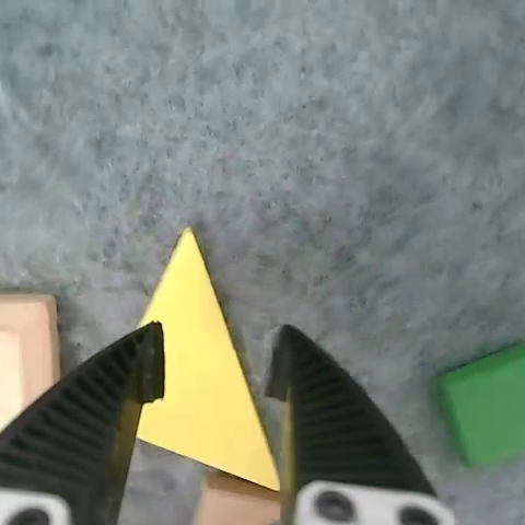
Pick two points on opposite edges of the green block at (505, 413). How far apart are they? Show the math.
Real size: about 3.7 cm
Opposite edges: (483, 356), (521, 453)
Size in pixels = sqrt((521 - 483)^2 + (453 - 356)^2) = 104 px
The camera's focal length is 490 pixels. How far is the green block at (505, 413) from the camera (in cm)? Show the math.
Distance from the camera = focal length * real size / size in pixels = 490 * 3.7 / 104 = 17.4 cm
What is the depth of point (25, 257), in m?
0.158
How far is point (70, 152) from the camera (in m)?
0.152
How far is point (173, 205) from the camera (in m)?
0.156
